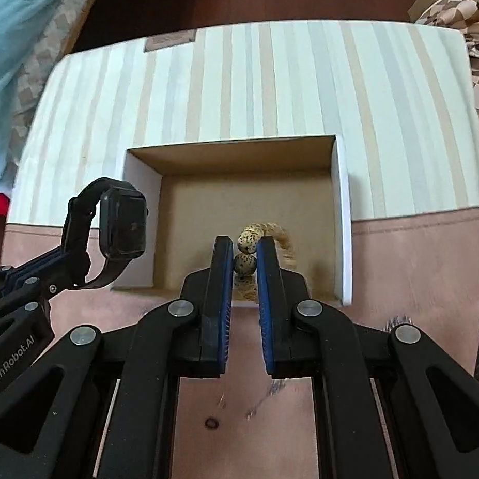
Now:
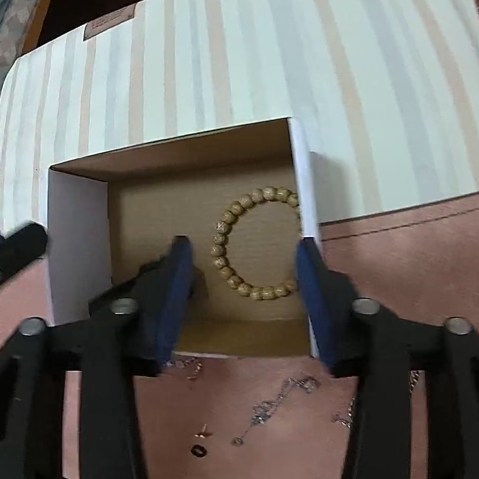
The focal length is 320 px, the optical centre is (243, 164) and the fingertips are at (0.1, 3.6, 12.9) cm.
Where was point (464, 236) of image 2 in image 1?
[447, 241]
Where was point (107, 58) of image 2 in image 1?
[167, 71]
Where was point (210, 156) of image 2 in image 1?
[260, 161]
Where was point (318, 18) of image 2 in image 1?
[348, 67]
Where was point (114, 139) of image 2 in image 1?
[172, 138]
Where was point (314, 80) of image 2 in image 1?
[342, 114]
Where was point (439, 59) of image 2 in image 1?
[437, 110]
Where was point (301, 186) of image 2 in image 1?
[341, 191]
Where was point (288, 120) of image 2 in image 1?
[335, 137]
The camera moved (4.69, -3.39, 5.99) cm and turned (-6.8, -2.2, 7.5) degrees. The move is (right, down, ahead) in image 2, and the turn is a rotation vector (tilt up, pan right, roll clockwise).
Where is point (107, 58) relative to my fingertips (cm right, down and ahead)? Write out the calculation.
Same point in image 1: (167, 71)
Lens distortion: too large to triangulate
Estimated depth ≈ 30.0 cm
Right of the camera ≈ -14.2 cm
Down from the camera ≈ -11.1 cm
From the fingertips = (right, down, depth) - fingertips = (-14.2, -11.1, 30.0) - (0.1, 3.6, 12.9) = (-14.3, -14.7, 17.1) cm
Between the fingers? no
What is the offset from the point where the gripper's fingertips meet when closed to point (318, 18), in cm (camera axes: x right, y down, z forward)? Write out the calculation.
Same point in image 1: (348, 67)
Lens distortion: too large to triangulate
Estimated depth ≈ 24.0 cm
Right of the camera ≈ 6.2 cm
Down from the camera ≈ -12.1 cm
From the fingertips = (right, down, depth) - fingertips = (6.2, -12.1, 24.0) - (0.1, 3.6, 12.9) = (6.1, -15.7, 11.1) cm
Between the fingers? no
